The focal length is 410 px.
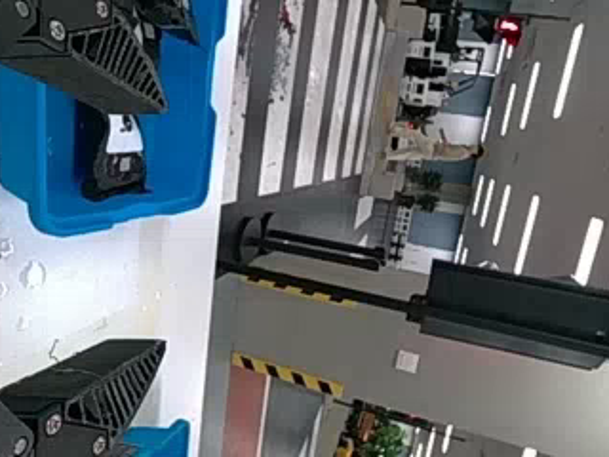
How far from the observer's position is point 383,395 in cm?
256.4

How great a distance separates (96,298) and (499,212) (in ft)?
28.722

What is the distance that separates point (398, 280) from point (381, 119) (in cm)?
471.5

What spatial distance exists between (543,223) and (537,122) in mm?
2305

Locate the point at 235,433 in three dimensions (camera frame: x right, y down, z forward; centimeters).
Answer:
(-55.7, 164.4, 330.8)

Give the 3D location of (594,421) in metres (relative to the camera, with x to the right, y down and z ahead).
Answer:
(1.596, 1.065, 2.209)

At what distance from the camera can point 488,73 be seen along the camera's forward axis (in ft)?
34.934

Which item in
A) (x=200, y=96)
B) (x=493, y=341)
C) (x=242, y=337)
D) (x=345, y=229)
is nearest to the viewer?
(x=200, y=96)

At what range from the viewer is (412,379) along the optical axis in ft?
8.180

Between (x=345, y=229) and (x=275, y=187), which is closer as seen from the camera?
(x=275, y=187)

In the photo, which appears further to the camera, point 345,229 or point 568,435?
point 345,229

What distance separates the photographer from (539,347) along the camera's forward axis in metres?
1.673

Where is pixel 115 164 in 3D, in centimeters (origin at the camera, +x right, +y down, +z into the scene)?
(-18.5, -6.2, 40.4)

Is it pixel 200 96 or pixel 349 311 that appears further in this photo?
pixel 349 311

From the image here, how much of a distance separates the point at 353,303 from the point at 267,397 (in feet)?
6.299

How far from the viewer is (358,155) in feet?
19.897

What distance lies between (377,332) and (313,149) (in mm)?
1918

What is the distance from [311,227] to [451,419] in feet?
7.669

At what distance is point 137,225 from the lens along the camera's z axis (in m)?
0.519

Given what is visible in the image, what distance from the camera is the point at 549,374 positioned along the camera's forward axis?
2.249 m

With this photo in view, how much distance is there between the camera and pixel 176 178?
50.0cm

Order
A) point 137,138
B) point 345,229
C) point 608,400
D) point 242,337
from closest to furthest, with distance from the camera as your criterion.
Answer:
point 137,138 → point 608,400 → point 242,337 → point 345,229

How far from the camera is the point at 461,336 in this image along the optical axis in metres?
1.766
